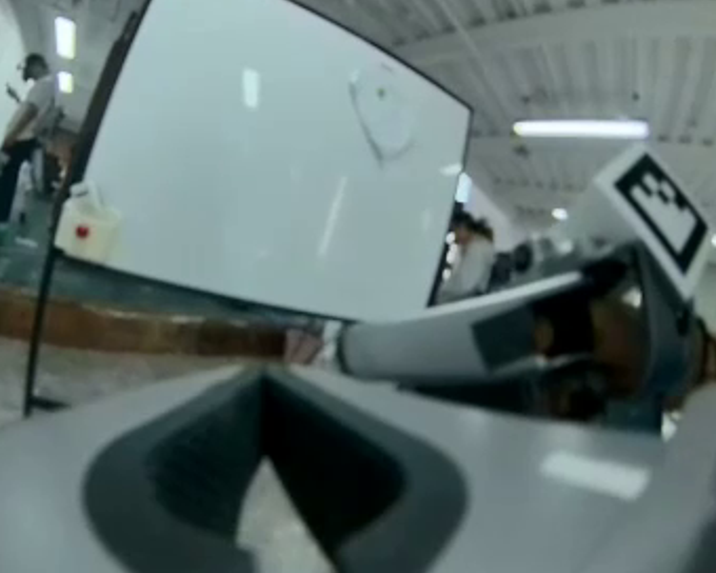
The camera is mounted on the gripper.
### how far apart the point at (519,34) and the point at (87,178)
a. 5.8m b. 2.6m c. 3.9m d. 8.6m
b.

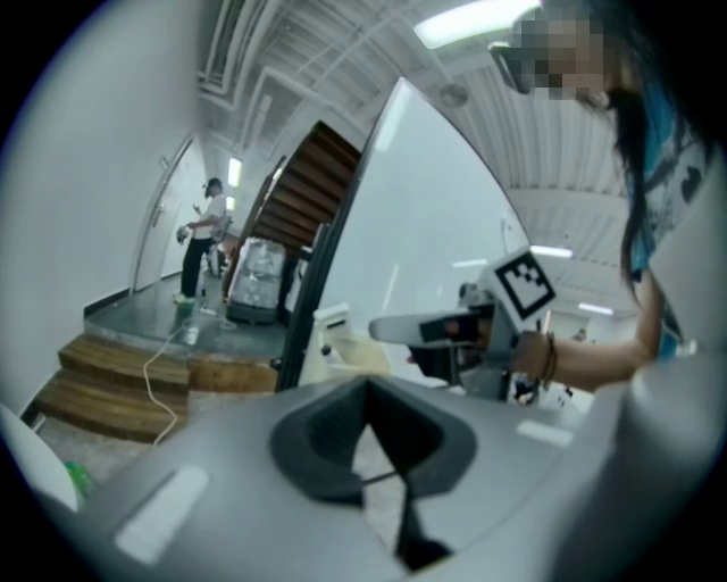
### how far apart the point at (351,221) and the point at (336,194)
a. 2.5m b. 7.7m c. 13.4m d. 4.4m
a.

